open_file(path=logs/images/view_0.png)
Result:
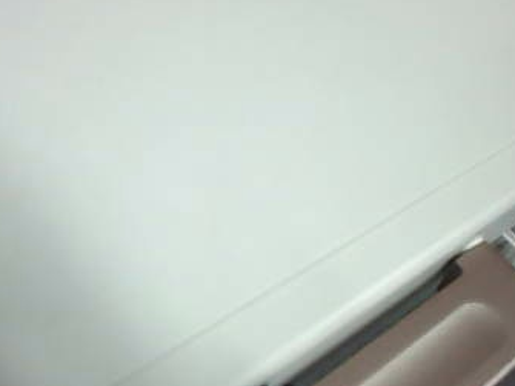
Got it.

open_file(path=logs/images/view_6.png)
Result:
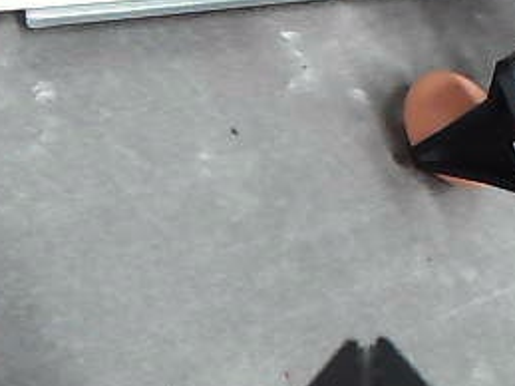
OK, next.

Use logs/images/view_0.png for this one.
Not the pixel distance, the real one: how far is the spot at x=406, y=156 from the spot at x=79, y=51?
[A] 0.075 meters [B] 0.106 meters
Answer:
A
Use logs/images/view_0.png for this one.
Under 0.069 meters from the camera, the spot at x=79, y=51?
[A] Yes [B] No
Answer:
B
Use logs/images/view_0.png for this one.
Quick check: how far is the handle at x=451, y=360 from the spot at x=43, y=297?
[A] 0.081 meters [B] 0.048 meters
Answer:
A
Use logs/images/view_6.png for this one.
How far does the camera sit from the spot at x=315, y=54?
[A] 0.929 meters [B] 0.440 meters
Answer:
B
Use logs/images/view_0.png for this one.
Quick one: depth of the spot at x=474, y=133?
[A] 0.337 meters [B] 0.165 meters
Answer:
B
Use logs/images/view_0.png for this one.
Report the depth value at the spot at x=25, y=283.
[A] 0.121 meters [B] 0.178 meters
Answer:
A
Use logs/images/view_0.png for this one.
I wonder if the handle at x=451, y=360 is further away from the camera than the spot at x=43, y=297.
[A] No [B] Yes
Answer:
B
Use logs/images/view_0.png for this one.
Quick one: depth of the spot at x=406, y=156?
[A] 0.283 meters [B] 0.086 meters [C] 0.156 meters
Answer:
C
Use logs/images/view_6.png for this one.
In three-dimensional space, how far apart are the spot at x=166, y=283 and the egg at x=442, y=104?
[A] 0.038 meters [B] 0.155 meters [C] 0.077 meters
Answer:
B
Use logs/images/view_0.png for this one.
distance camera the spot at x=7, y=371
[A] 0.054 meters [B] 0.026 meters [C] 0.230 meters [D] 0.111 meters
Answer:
D
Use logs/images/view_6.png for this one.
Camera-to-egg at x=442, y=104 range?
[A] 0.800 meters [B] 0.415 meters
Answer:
B
